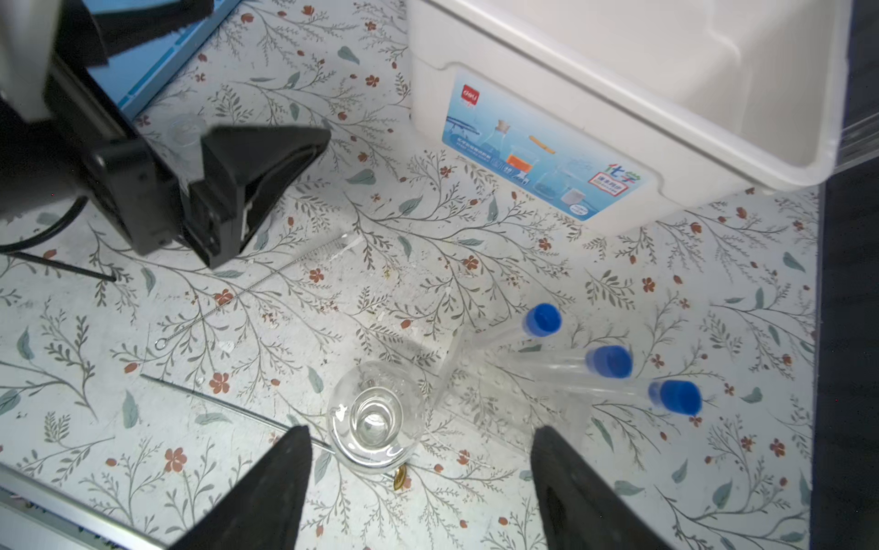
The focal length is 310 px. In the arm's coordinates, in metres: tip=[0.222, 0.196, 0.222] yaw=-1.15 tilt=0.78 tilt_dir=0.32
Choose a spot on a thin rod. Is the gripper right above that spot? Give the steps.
Thin rod: at (214, 399)
Going straight down, the gripper lands at: (399, 399)
Gap right in the image: about -0.164 m
Gap up in the image: about -0.003 m
Image right, in the arm's axes = (cos(yaw), sin(yaw)) = (cos(-1.15), sin(-1.15)) = (0.408, -0.913)
Image up, in the arm's axes = (-sin(yaw), cos(yaw)) = (0.913, 0.408)
Move = gap right * image right + gap up * image up = -0.164 * (0.408, -0.913) + (-0.003) * (0.913, 0.408) = (-0.070, 0.149) m
New position = tip + move = (0.222, 0.196) + (-0.070, 0.149) = (0.152, 0.345) m
Length of the move = sqrt((-0.070)^2 + 0.149^2) = 0.165 m
Lined up (within 0.02 m)? 0.165 >= 0.02, so no
